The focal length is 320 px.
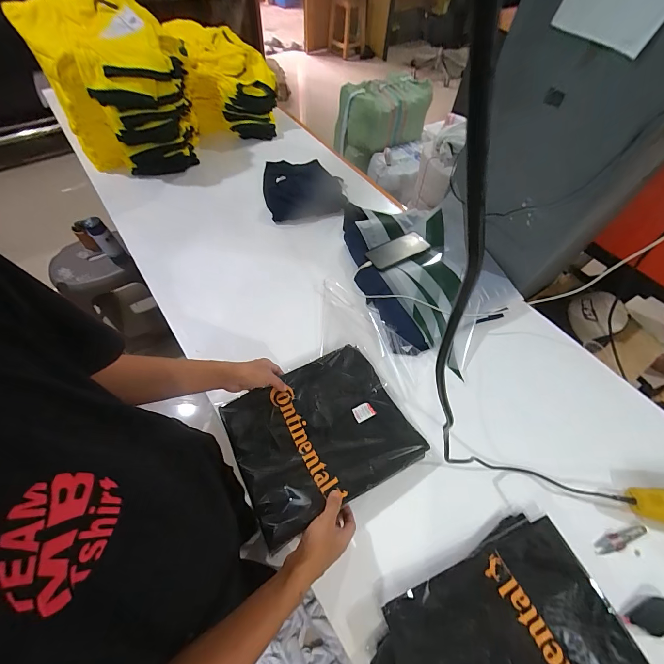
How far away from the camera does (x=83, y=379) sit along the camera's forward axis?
400mm

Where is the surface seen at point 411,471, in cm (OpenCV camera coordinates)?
(15.9, 27.7, 63.2)

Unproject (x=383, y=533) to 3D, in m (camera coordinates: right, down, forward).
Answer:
(0.092, 0.362, 0.571)

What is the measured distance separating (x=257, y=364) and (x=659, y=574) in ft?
2.596

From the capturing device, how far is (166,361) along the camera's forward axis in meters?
0.512

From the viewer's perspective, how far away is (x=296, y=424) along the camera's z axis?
64.3cm

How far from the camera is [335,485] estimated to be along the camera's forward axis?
1.857ft

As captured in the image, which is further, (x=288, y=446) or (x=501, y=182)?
(x=501, y=182)

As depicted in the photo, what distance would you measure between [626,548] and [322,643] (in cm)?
103.6

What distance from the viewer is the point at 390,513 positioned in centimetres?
59.2

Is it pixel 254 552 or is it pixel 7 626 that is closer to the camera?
pixel 7 626

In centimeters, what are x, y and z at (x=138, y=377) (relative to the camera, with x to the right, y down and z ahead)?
(-30.2, 7.2, 49.7)

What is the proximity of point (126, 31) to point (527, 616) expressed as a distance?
1666 mm

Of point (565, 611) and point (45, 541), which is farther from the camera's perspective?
point (565, 611)

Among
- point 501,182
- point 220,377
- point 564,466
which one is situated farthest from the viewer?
point 501,182

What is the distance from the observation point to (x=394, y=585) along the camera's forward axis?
519 millimetres

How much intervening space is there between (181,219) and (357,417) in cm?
92.6

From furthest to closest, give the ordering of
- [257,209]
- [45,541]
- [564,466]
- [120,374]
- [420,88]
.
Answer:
1. [420,88]
2. [257,209]
3. [564,466]
4. [120,374]
5. [45,541]

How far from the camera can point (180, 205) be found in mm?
1092

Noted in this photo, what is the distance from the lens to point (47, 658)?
313mm

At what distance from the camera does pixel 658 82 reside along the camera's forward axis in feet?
1.562

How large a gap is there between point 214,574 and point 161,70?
47.30 inches

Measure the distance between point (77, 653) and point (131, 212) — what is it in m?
1.181
